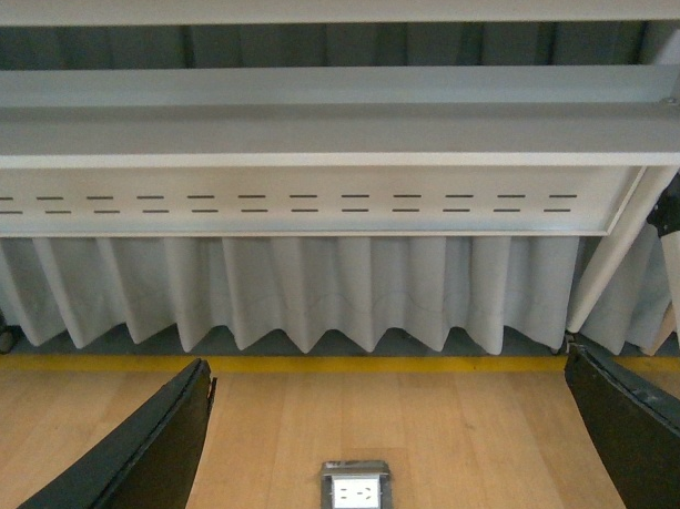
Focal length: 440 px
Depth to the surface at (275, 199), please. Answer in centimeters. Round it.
80 centimeters.

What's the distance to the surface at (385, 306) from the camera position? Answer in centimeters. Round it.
94 centimeters.

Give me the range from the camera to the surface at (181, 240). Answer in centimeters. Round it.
87 centimeters.

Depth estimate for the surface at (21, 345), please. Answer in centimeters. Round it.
102 centimeters.

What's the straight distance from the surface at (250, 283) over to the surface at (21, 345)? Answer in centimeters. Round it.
58 centimeters.

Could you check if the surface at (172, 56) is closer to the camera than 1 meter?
Yep.

